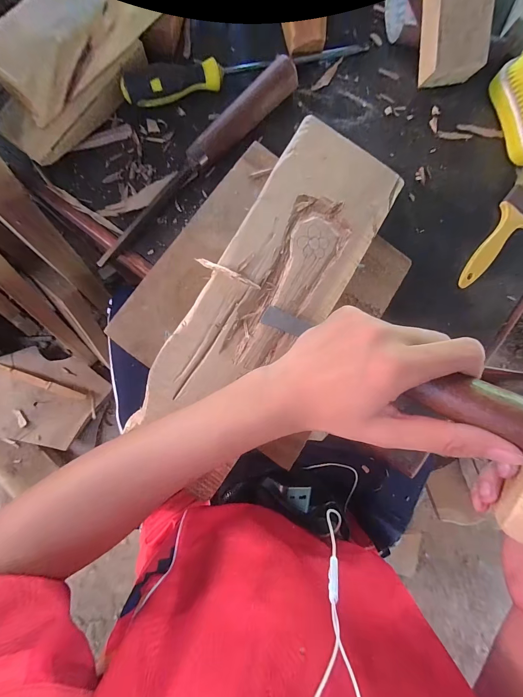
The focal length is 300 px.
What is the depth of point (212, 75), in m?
0.318
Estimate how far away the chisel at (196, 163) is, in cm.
31.7
